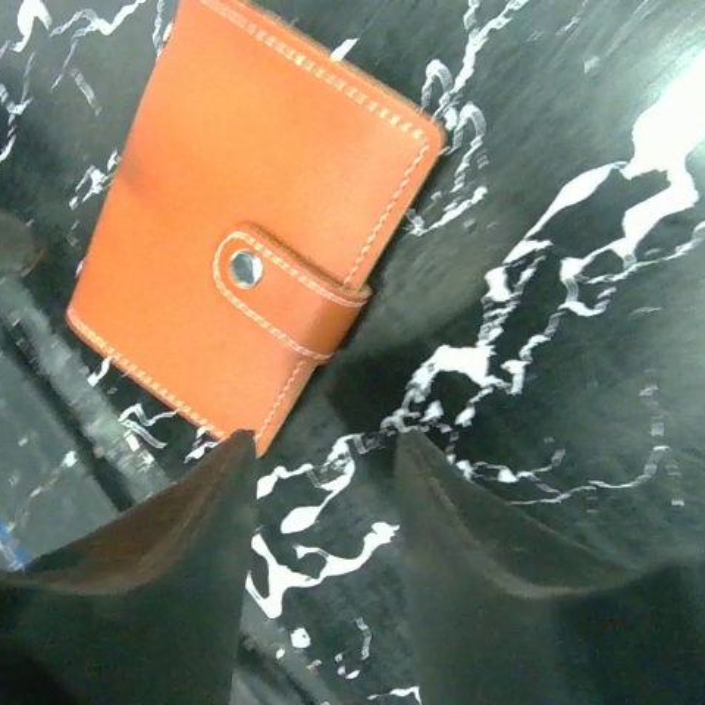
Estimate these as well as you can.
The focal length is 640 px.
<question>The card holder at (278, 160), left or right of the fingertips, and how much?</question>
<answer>11 millimetres to the left</answer>
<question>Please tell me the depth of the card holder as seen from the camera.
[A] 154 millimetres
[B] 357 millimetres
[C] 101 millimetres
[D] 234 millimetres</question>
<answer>A</answer>
